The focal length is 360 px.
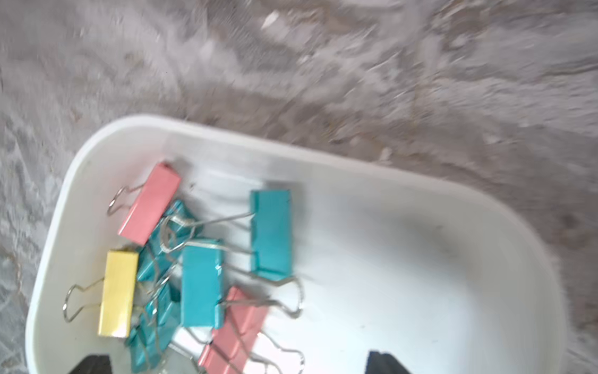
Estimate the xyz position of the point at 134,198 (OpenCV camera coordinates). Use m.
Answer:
(-0.112, 0.007, 0.226)

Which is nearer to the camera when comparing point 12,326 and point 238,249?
point 238,249

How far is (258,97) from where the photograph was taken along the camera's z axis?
25.1 cm

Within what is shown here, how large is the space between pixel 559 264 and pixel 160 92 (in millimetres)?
274

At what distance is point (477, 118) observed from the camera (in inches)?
9.34

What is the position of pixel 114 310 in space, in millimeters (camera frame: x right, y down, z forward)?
(-120, 74, 218)

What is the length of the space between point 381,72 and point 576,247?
0.142 meters

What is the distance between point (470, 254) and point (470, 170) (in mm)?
46

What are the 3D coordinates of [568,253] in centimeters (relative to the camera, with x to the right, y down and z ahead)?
(14.6, 3.4, 22.7)

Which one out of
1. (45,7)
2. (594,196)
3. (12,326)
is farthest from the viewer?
(45,7)

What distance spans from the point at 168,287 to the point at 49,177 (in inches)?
5.53

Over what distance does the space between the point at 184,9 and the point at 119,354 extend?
237mm

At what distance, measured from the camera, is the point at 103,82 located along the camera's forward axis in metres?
0.265

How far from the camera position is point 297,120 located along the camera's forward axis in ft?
0.812

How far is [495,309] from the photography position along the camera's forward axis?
200 mm

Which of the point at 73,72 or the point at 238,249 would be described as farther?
the point at 73,72

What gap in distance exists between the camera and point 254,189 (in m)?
0.241

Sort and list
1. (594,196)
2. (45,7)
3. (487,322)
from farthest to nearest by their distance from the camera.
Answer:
(45,7) → (594,196) → (487,322)

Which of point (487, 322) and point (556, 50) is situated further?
point (556, 50)

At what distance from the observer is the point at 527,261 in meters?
0.169

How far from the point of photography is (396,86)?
0.243 metres

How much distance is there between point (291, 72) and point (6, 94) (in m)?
0.251

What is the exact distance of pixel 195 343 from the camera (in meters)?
0.237
